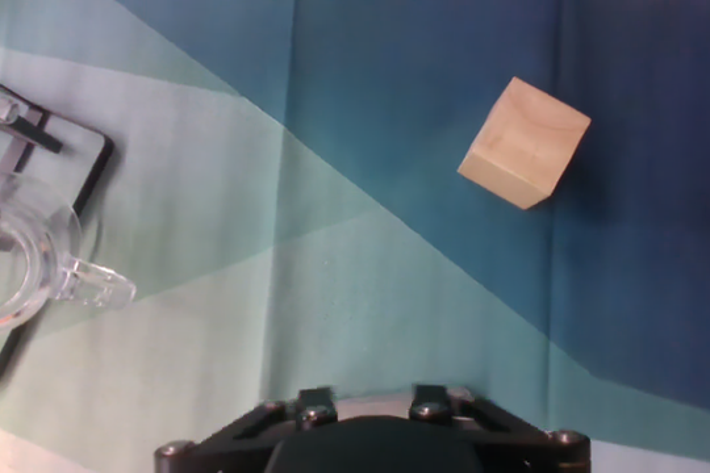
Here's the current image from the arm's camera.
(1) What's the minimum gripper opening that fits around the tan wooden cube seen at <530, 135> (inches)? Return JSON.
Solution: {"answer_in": 2.3}
